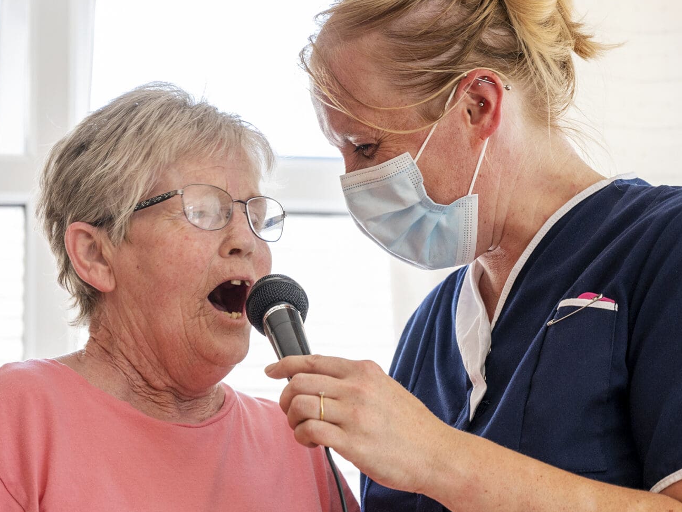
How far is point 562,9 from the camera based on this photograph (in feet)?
4.77

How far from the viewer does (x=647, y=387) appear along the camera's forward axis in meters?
1.15

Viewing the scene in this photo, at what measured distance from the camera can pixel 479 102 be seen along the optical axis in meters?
1.39

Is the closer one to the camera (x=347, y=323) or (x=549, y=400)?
(x=549, y=400)

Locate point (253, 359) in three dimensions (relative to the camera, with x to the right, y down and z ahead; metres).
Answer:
(-0.22, 0.26, 2.82)

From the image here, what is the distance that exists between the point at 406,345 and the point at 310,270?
118 centimetres

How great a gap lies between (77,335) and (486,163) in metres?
1.46

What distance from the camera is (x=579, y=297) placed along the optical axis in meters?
1.26

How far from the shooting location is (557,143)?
1454mm

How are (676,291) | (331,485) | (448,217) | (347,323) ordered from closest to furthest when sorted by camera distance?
(676,291) → (448,217) → (331,485) → (347,323)

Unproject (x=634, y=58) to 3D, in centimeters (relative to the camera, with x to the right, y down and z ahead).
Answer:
(67, -45, 260)

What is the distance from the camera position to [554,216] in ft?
4.60

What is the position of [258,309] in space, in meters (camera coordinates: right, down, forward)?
(-0.10, 0.06, 1.35)

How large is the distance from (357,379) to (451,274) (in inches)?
22.8

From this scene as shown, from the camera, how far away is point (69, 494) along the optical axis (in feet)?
4.41

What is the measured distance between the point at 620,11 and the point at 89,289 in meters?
1.54

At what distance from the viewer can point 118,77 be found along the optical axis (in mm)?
2914

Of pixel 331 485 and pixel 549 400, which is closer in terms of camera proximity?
pixel 549 400

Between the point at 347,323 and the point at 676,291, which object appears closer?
the point at 676,291

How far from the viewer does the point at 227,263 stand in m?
1.53

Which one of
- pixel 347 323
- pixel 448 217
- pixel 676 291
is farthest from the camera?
pixel 347 323

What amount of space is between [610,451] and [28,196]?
1850 mm

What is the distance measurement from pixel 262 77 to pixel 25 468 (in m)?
1.79
